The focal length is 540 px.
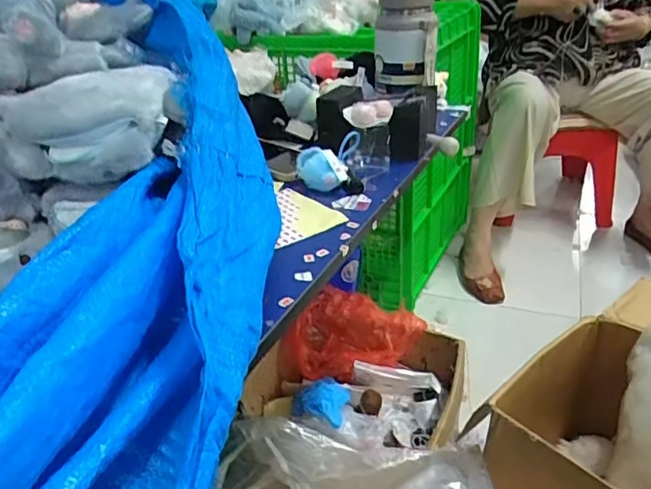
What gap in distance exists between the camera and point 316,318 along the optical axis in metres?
0.92

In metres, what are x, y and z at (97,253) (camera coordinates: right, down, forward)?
(-0.148, 0.006, 0.350)

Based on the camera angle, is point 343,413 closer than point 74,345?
No

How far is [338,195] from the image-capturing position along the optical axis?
0.63 metres

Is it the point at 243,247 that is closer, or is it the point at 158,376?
the point at 158,376

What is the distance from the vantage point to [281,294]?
18.28 inches

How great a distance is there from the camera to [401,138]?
719mm

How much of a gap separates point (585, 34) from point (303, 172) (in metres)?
1.22

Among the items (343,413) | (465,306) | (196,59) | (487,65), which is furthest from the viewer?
(487,65)

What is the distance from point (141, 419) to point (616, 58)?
5.305 ft

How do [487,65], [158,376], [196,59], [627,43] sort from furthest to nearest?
[487,65], [627,43], [196,59], [158,376]

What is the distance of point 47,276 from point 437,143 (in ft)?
1.68

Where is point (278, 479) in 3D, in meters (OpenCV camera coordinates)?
(-0.054, 0.272, 0.624)

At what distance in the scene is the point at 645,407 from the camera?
0.64m

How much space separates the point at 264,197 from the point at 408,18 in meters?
0.43

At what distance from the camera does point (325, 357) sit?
900mm

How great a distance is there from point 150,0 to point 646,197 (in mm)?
1327

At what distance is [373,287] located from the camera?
125.1 centimetres

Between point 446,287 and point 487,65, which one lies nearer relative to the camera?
point 446,287

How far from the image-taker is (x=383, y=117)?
2.469ft

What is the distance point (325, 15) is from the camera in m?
1.02

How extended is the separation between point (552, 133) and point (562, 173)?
74.0 cm

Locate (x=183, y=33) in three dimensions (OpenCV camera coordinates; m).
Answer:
(-0.150, -0.223, 0.571)
